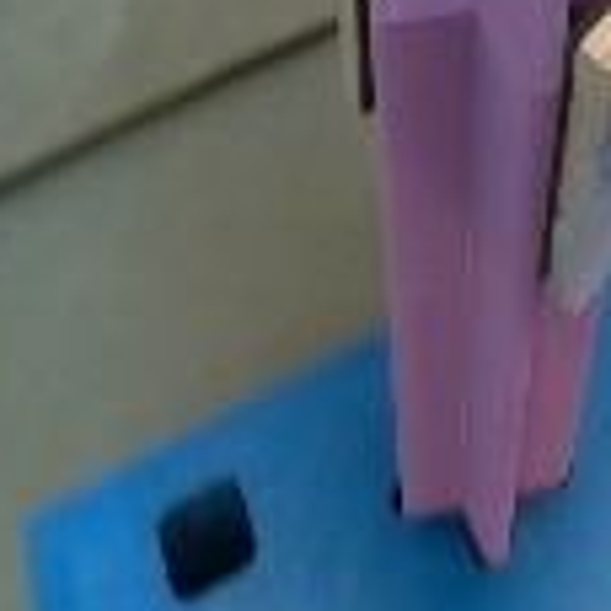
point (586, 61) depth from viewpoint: 0.11 m
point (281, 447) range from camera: 0.22 m
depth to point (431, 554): 0.20 m
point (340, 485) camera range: 0.22 m
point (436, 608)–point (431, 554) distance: 0.01 m
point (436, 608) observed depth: 0.20 m
